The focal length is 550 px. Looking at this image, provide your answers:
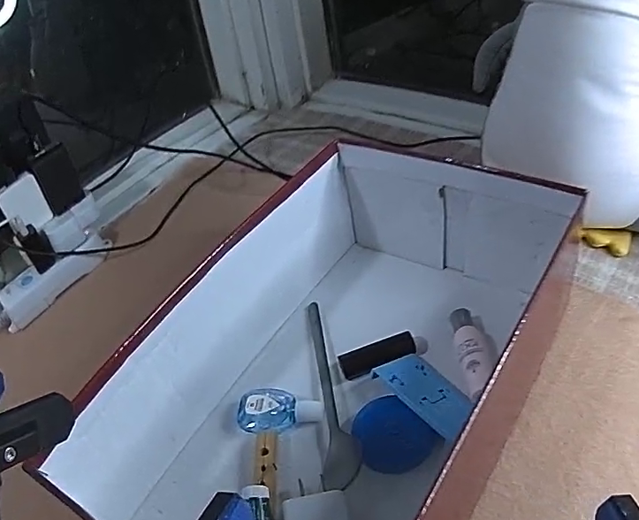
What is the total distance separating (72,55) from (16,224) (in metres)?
0.21

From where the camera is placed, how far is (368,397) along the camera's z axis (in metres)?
0.35

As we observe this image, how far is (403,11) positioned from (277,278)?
39.2cm

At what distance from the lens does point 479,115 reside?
23.32 inches

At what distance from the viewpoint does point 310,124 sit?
2.228 feet

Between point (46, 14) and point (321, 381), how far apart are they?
49.8cm

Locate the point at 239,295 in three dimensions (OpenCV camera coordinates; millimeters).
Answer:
(-54, 23, 363)

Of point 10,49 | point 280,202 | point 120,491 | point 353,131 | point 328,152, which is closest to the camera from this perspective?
point 120,491

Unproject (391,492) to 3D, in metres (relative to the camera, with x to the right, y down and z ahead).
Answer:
(0.040, 0.133, 0.293)

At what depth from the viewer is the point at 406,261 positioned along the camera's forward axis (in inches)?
17.55

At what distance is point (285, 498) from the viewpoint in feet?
1.00

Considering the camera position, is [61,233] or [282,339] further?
[61,233]

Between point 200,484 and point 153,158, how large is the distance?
445 mm

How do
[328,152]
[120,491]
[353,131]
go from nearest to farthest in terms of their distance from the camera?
[120,491] < [328,152] < [353,131]

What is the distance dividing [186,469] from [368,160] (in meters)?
0.25

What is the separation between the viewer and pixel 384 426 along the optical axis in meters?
0.31

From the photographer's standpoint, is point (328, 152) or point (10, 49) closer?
point (328, 152)

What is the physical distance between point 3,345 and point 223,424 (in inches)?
11.16

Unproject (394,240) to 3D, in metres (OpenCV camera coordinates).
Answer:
(0.061, -0.016, 0.444)

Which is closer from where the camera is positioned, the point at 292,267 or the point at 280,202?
the point at 280,202

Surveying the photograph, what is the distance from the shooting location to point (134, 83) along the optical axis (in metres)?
0.64

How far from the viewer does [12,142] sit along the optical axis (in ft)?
1.59

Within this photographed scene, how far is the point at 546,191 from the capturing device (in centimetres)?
33.0
